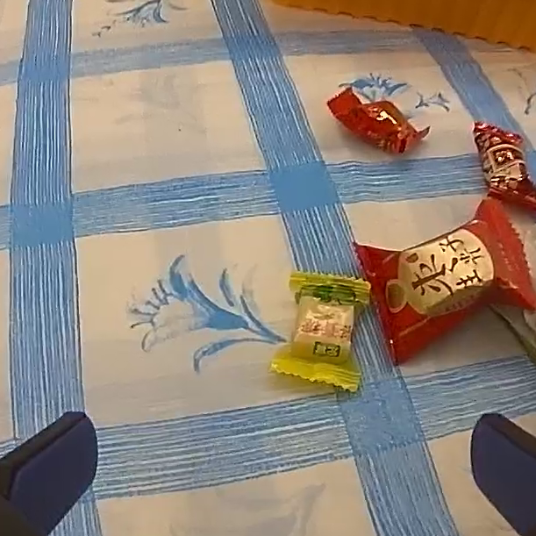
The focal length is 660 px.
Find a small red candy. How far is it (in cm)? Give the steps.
Location: (382, 125)
Edges: (336, 95), (414, 142)
Size in the image = sqrt((414 - 336)^2 + (142 - 95)^2) = 91 px
True size ≈ 4.5 cm
Distance = focal length * true size / size in the image = 660 * 4.5 / 91 = 32.6 cm
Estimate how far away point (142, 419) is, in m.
0.225
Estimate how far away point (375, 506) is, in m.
0.214
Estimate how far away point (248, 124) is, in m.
0.322
